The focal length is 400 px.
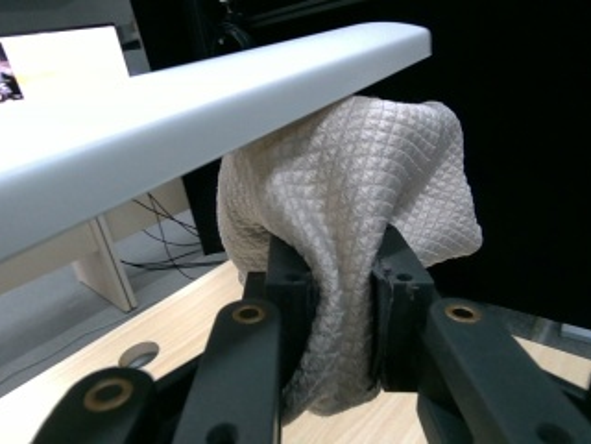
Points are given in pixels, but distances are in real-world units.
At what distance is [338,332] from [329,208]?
0.088ft

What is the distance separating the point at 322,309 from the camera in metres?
0.08

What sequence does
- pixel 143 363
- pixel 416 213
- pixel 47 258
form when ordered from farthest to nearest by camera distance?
pixel 47 258 → pixel 143 363 → pixel 416 213

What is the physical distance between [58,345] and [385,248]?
1.92m

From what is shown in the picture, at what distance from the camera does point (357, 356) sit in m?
0.09

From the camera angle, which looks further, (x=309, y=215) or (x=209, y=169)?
(x=209, y=169)

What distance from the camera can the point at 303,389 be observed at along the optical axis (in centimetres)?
8.1

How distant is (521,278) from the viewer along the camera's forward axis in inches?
43.19

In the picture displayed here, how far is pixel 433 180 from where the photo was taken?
12.2 cm

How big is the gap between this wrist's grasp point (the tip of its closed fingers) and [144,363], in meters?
0.44

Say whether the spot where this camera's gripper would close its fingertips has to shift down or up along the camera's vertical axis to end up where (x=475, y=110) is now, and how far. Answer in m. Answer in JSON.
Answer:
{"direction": "up", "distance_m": 0.285}

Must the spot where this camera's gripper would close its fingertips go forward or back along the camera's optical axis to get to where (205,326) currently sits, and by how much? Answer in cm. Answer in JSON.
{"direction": "forward", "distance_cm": 40.9}

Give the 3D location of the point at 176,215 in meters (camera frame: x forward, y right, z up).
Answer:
(1.833, -0.544, 0.029)

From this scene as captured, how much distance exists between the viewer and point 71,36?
1684 millimetres

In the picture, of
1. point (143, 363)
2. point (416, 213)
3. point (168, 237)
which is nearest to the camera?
point (416, 213)

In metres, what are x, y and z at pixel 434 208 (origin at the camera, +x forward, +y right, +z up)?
(0.122, 0.043, 0.004)

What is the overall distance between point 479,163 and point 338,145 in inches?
41.93

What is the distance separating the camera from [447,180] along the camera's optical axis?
124mm

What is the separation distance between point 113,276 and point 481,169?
1.47m

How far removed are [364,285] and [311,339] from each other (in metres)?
0.02

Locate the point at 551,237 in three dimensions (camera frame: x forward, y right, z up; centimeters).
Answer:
(100.2, 64.7, -4.0)

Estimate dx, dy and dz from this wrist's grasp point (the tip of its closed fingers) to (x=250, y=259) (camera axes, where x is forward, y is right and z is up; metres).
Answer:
(0.017, -0.026, -0.006)

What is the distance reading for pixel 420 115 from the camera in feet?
0.32

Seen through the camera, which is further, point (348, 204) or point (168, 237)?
point (168, 237)

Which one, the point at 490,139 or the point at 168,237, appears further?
the point at 168,237

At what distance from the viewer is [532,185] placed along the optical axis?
38.52 inches

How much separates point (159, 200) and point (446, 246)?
177.0cm
